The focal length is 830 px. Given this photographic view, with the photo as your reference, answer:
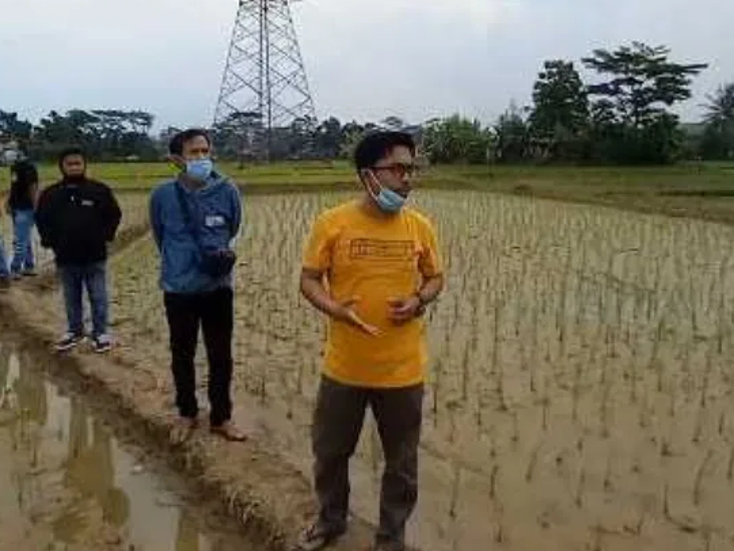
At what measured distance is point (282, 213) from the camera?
16002 mm

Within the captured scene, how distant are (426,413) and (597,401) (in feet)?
3.59

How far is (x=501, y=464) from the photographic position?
4.17 meters

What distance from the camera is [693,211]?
16606 mm

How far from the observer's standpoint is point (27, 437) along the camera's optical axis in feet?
15.3

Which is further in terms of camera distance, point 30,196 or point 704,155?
point 704,155

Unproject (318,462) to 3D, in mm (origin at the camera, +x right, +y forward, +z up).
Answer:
(-190, 3252, -724)

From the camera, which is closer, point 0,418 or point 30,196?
point 0,418

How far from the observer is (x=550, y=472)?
409 cm

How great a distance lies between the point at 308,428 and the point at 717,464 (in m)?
2.12

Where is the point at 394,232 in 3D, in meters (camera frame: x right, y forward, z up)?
(0.10, 3.00, 0.15)

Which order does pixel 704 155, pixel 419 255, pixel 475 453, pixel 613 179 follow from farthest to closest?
pixel 704 155 > pixel 613 179 > pixel 475 453 > pixel 419 255

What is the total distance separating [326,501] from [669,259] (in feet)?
26.9

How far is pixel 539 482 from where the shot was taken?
3974 millimetres

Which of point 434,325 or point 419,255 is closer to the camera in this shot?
point 419,255

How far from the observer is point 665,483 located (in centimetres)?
397

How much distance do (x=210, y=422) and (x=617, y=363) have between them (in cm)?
299

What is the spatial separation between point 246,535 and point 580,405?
2.36m

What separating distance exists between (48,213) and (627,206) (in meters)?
14.5

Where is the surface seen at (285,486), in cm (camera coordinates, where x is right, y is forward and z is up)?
(-37, 378, -95)

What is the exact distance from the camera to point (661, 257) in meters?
10.6

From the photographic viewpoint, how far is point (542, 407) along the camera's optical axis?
5009 mm

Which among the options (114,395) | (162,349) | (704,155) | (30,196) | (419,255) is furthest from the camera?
(704,155)
